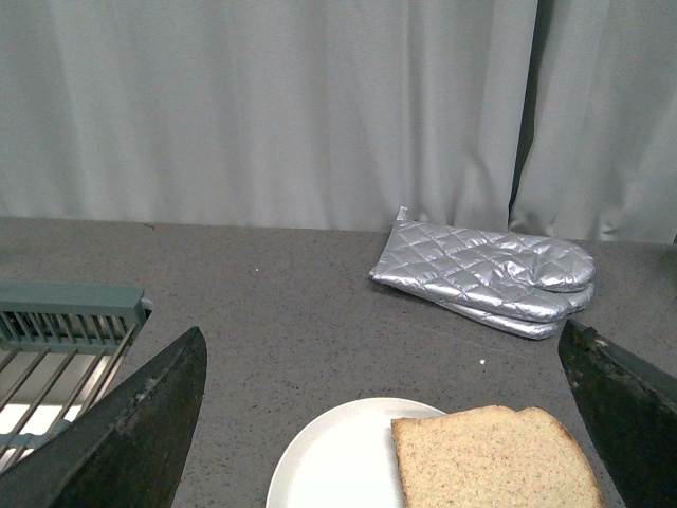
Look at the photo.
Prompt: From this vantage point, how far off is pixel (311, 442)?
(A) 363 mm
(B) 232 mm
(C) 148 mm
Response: (A)

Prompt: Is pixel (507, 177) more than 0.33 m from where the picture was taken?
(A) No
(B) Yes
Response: (B)

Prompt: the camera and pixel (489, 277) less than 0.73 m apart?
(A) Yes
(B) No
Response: (A)

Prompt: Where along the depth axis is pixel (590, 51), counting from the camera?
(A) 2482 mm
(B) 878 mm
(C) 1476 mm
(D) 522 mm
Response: (D)

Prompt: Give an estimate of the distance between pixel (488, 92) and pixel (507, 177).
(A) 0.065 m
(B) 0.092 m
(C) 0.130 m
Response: (C)

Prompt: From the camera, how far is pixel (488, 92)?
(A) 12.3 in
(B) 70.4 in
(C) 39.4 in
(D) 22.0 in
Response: (D)

